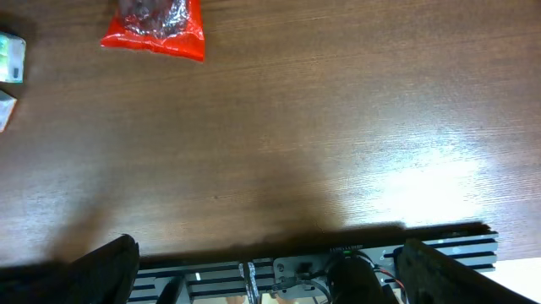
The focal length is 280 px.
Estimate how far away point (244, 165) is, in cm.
36.4
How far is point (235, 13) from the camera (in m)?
0.317
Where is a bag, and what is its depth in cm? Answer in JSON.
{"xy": [156, 25], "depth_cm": 29.8}
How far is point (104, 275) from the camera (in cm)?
7.6
